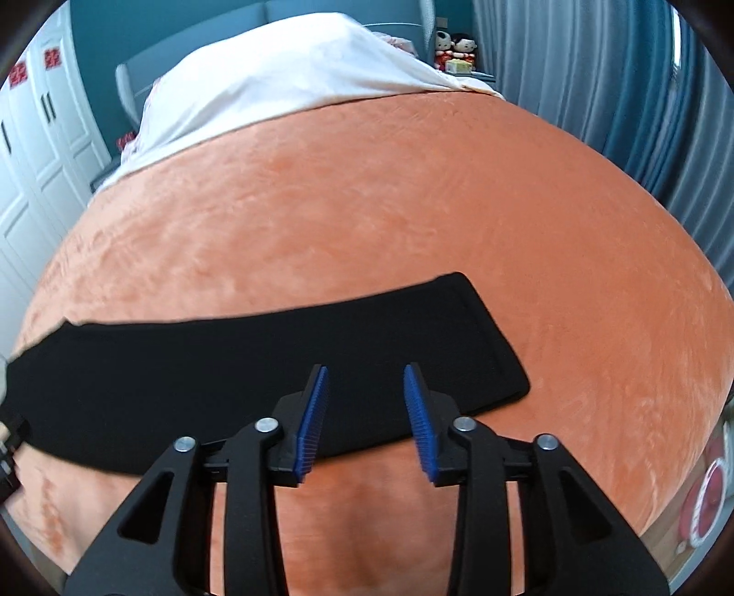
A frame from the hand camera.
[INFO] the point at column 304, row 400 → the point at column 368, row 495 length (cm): 12.8
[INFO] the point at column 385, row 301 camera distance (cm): 25.3
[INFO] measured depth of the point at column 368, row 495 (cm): 16.4
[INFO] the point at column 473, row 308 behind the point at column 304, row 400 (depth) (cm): 13.8
